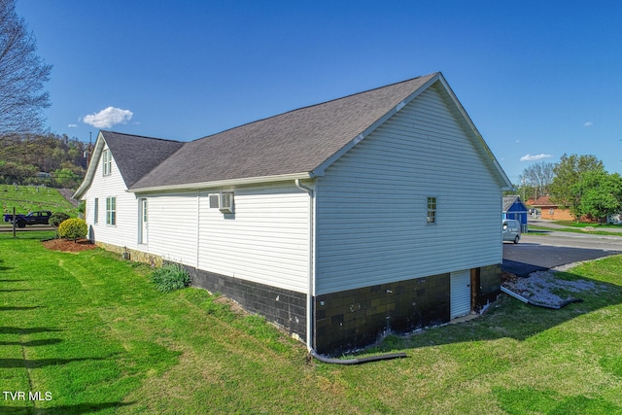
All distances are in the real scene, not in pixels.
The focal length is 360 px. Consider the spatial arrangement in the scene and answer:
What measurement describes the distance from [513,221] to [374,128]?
22574 mm

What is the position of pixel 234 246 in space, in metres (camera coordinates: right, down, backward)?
(-2.02, 1.03, -9.43)

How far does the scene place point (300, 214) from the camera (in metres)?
7.55

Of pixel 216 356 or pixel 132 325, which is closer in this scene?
pixel 216 356

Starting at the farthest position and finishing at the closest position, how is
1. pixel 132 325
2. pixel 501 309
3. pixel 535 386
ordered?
pixel 501 309
pixel 132 325
pixel 535 386

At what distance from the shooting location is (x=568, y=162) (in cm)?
5900

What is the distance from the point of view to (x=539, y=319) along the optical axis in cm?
1081

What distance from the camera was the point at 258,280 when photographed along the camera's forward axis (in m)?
8.67

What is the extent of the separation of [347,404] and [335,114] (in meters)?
7.59

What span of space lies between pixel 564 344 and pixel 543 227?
43.1m

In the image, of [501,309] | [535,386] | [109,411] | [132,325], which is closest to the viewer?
[109,411]

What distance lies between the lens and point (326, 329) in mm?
7453

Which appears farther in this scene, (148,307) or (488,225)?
(488,225)

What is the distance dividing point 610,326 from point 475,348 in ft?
17.0

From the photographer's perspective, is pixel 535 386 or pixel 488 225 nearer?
pixel 535 386

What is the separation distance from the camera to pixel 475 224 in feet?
37.4

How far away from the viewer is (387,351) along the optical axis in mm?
7988

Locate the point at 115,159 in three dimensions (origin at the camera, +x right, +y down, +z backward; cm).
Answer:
(-920, -224, -1672)

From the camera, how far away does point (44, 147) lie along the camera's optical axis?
2433 cm

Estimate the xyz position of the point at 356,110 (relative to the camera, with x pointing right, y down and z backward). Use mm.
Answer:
(1253, -2694, -9867)

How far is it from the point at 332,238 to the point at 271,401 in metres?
3.28

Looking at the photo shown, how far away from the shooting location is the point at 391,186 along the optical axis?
8.84 meters

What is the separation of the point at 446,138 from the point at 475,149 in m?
1.59
